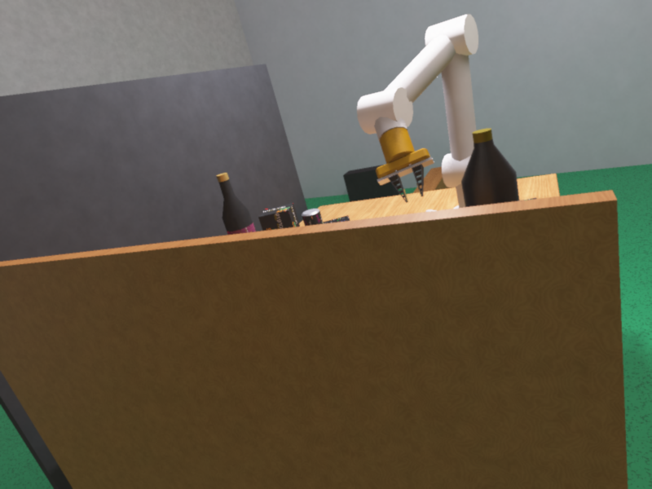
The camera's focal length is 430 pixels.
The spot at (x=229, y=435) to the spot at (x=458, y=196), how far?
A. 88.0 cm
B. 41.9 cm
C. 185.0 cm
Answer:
A
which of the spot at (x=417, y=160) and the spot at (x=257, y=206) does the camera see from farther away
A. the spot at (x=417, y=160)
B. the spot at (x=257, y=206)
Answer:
B
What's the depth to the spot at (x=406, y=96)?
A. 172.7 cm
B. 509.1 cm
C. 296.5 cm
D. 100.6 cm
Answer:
D
